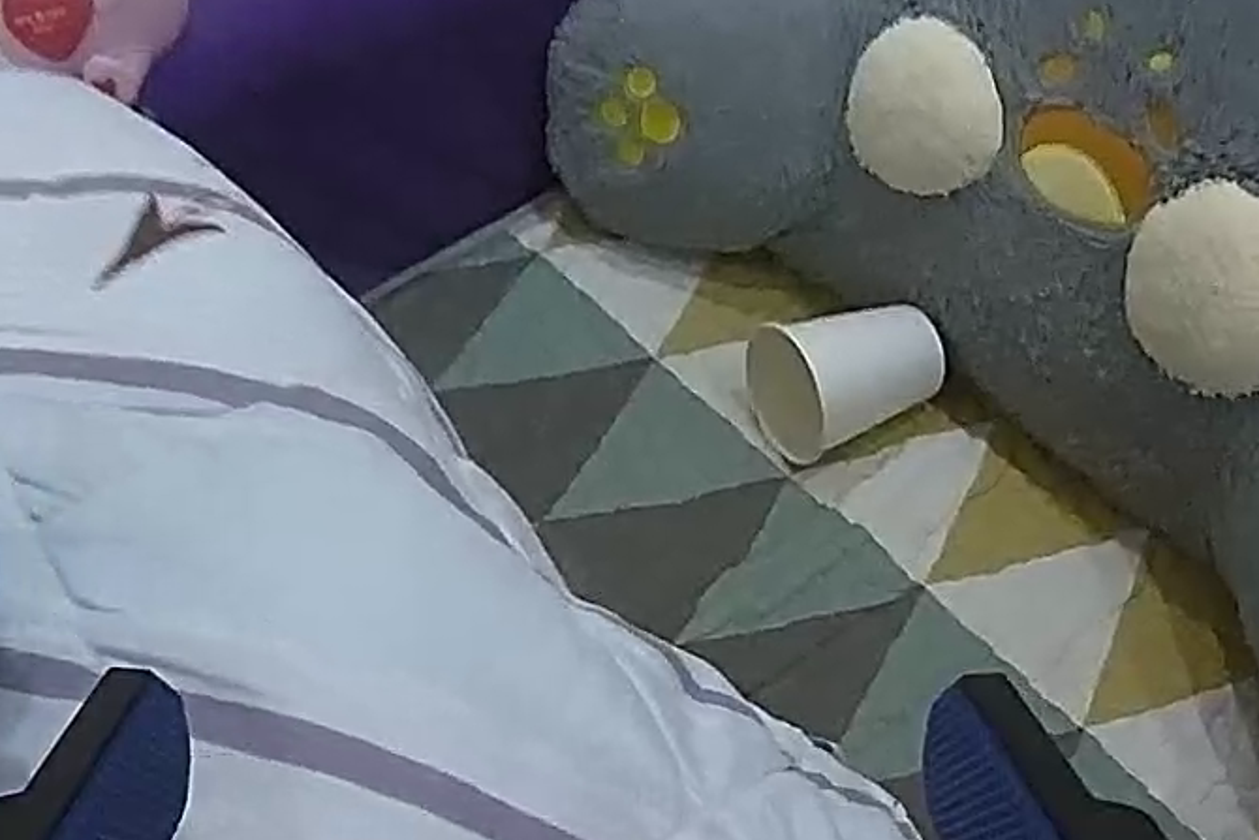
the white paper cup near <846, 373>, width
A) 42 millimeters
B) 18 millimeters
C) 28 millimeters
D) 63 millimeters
D

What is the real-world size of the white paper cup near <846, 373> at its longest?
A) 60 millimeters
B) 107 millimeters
B

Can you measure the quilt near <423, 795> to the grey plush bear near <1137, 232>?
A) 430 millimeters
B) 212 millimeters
A

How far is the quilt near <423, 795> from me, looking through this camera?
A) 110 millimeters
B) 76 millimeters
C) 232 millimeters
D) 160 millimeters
D

